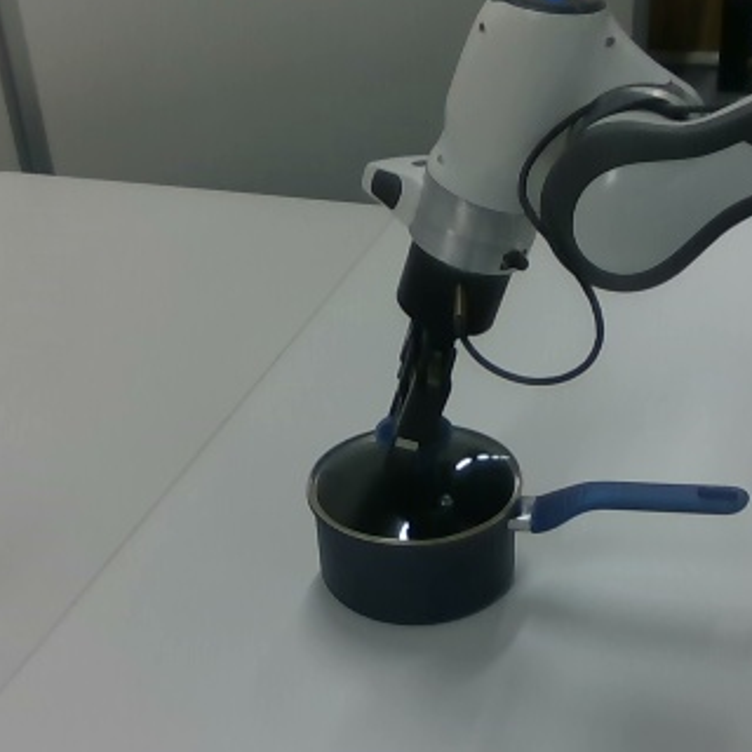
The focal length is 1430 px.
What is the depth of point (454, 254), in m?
0.96
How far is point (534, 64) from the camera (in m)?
0.88
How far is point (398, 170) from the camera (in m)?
0.98
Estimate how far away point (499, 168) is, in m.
0.92
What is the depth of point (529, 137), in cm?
90.5
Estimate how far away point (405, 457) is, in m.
1.06
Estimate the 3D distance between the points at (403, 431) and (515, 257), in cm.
14.7
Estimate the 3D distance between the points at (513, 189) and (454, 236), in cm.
5.0
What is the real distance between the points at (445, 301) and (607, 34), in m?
0.20
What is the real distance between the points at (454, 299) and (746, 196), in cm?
22.6
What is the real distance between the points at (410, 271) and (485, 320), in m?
0.06
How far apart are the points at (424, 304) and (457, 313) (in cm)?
2.4
